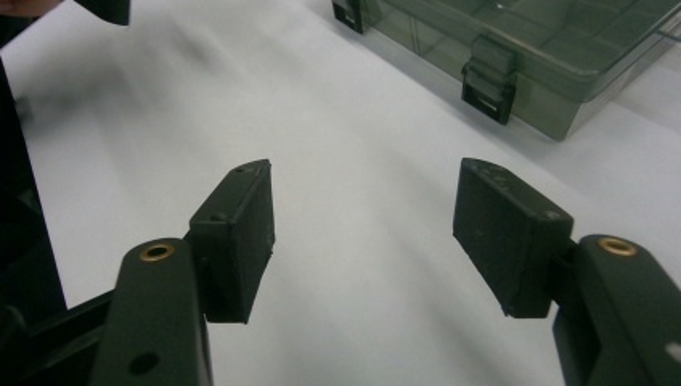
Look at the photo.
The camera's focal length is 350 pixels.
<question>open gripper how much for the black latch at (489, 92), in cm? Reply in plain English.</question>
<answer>For the black latch at (489, 92), the width is 2.5 cm.</answer>
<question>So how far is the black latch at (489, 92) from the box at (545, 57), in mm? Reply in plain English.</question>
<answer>The Euclidean distance from the black latch at (489, 92) to the box at (545, 57) measures 30 mm.</answer>
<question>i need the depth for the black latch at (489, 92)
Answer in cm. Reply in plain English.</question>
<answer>In this image, the depth of the black latch at (489, 92) is roughly 16.5 cm.</answer>
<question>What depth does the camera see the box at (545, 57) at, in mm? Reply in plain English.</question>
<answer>The box at (545, 57) lies at roughly 137 mm from the camera.</answer>
